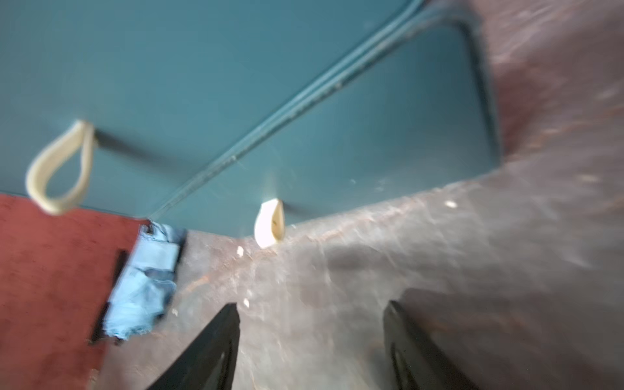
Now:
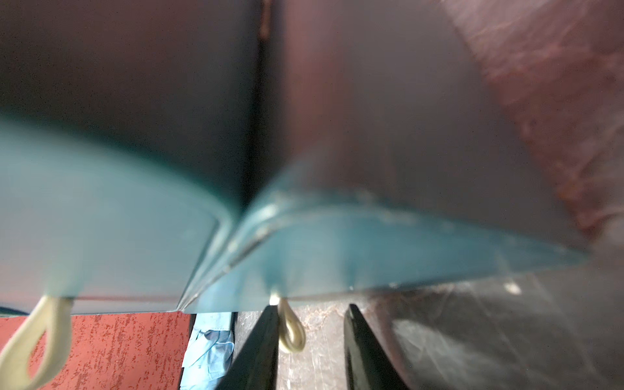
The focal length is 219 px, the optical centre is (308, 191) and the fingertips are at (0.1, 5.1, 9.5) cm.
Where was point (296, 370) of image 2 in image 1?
[256, 288]
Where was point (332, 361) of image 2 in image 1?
[297, 274]
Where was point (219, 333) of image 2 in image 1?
[159, 271]
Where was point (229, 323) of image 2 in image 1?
[172, 263]
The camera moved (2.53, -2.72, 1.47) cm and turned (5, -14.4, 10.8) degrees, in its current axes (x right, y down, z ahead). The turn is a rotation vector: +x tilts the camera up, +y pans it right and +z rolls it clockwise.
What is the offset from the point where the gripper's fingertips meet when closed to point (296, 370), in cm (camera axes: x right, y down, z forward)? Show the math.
In image 1: (256, 288)
Lens distortion: small, but non-square pixels can throw off triangulation
Depth ≈ 14.9 cm
Right of the camera ≈ -0.8 cm
Down from the camera ≈ 11.4 cm
Offset = (right, down, depth) - fingertips = (-0.8, 11.4, 14.9) - (0.1, 5.1, 9.5) = (-0.9, 6.3, 5.4) cm
If I closed now, would that point be between the fingertips? no
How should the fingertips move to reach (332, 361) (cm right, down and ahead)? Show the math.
In image 1: (297, 274)
Lens distortion: small
Corrected for the turn = (297, 274) rotated by (-5, 14.4, -10.8) degrees = (372, 295)
Disparity in y = 295 - 361 = -66 px
Pixels from centre = 295 - 191 = 104 px
Depth = (focal length * move down - pixels from centre * move ahead) / disparity = (219 * (-2.72) - 104 * 1.47) / (-66) = (-595.68 - 152.88) / (-66) = -748.56 / (-66) = 11.3 cm
Right of the camera ≈ 1.2 cm
Down from the camera ≈ 8.2 cm
Offset = (right, down, depth) - fingertips = (1.2, 8.2, 11.3) - (0.1, 5.1, 9.5) = (1.1, 3.1, 1.8) cm
If I closed now, would that point be between the fingertips? no
